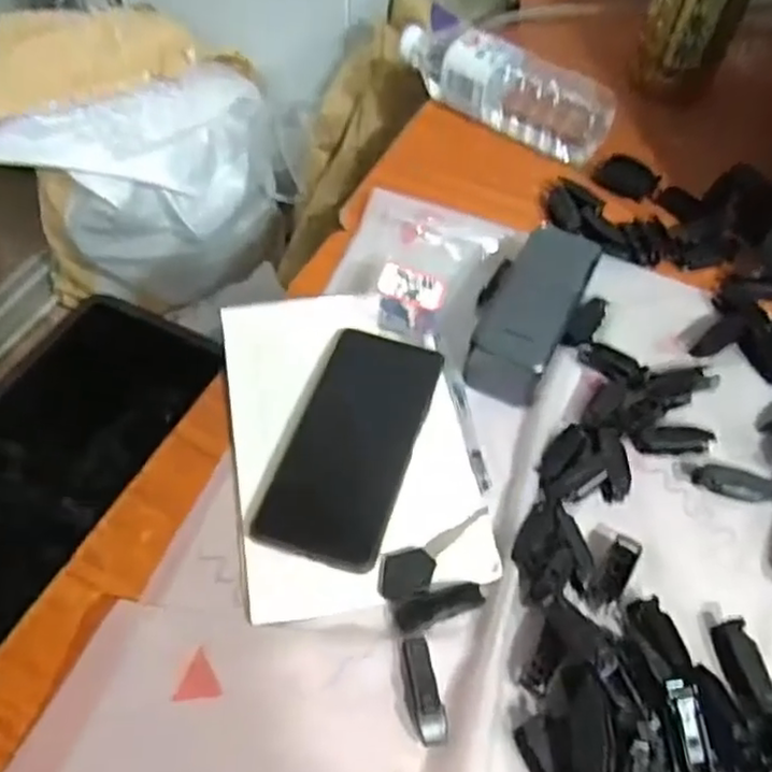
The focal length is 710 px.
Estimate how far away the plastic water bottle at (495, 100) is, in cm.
64.8
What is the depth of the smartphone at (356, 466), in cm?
46.2
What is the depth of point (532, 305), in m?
0.48
